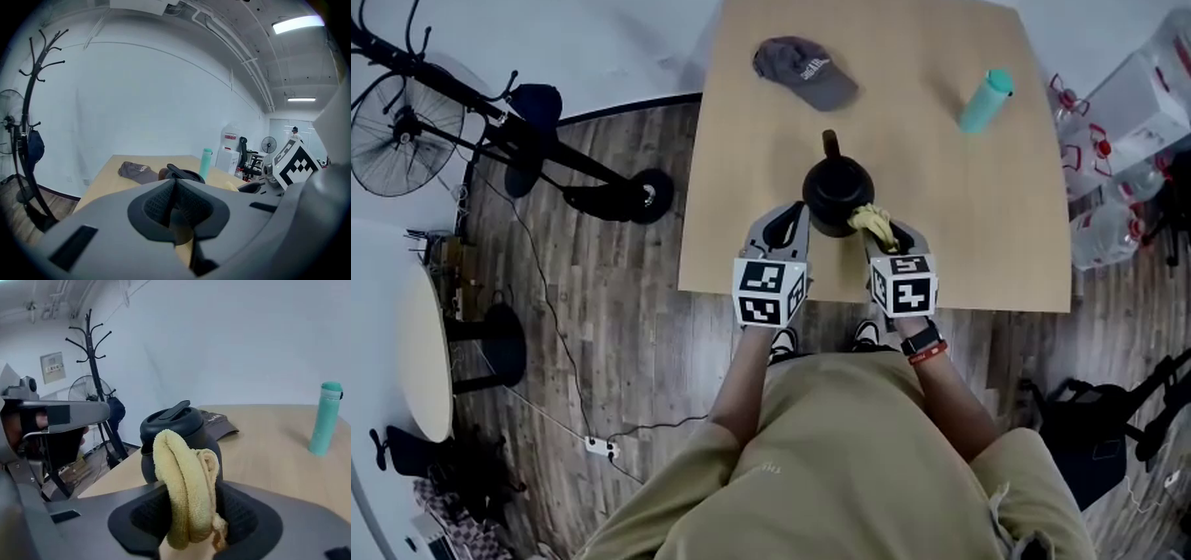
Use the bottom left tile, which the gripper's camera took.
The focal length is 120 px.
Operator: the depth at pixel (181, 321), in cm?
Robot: The range from the camera to pixel (181, 321) is 88.0 cm.
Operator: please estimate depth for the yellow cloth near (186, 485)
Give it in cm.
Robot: The range from the camera to the yellow cloth near (186, 485) is 8.7 cm.
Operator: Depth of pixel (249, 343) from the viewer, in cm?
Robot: In this image, the depth of pixel (249, 343) is roughly 65.6 cm.
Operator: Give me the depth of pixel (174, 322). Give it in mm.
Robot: Seen from the camera, pixel (174, 322) lies at a depth of 917 mm.
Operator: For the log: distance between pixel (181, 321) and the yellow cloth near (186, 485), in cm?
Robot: Straight-line distance, pixel (181, 321) to the yellow cloth near (186, 485): 121.6 cm.
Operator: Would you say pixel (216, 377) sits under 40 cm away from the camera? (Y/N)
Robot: N
